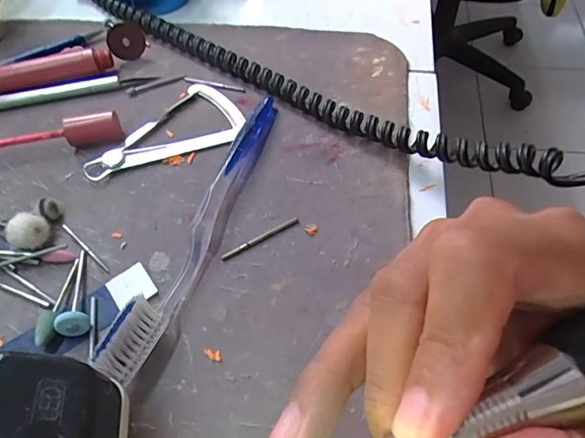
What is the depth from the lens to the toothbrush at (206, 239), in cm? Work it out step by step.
Opposite edges: (277, 112), (104, 374)
Real size across the view ≈ 16.1 cm
Apparent size = √((277 - 104)² + (374 - 112)²) = 314 px
Focal length ≈ 460 px
Depth = focal length × real size / apparent size = 460 × 16.1 / 314 = 23.6 cm
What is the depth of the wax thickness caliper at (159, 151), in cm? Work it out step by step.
Opposite edges: (82, 168), (245, 119)
Real size across the view ≈ 10.6 cm
Apparent size = √((245 - 82)² + (168 - 119)²) = 170 px
Depth = focal length × real size / apparent size = 460 × 10.6 / 170 = 28.7 cm
